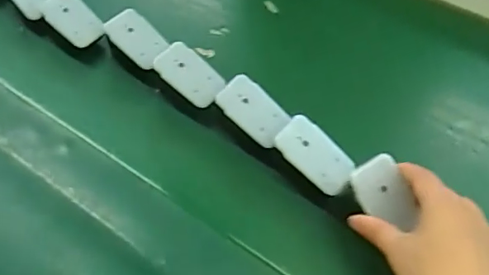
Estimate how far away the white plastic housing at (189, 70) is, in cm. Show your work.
Endpoints: (159, 53), (214, 100)
Physical size ~ 7.1 cm
Size in pixels = sqrt((214 - 159)**2 + (100 - 53)**2) = 72 px
Focal length ~ 520 px
Depth = focal length * physical size / size in pixels = 520 * 7.1 / 72 = 51.3 cm
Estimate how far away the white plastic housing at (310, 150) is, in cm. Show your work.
Endpoints: (283, 127), (347, 185)
Physical size ~ 7.5 cm
Size in pixels = sqrt((347 - 283)**2 + (185 - 127)**2) = 86 px
Depth = focal length * physical size / size in pixels = 520 * 7.5 / 86 = 45.3 cm
